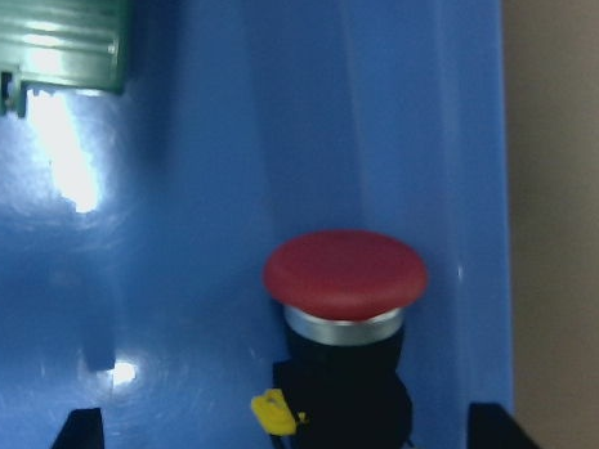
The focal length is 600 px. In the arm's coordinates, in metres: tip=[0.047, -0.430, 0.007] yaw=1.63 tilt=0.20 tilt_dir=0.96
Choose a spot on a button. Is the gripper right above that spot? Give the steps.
Button: pixel (345, 282)
Where the gripper would land: (280, 419)
Gap right in the image ≈ 0.012 m
Gap up in the image ≈ 0.044 m
Image right, in the arm's axes = (cos(yaw), sin(yaw)) = (cos(1.63), sin(1.63)) = (-0.059, 0.998)
Image up, in the arm's axes = (-sin(yaw), cos(yaw)) = (-0.998, -0.059)
Move = gap right * image right + gap up * image up = 0.012 * (-0.059, 0.998) + 0.044 * (-0.998, -0.059) = (-0.045, 0.009) m
New position = tip + move = (0.047, -0.430) + (-0.045, 0.009) = (0.002, -0.421) m
Length of the move = sqrt((-0.045)^2 + 0.009^2) = 0.046 m
Lined up (within 0.02 m)? 0.046 >= 0.02, so no
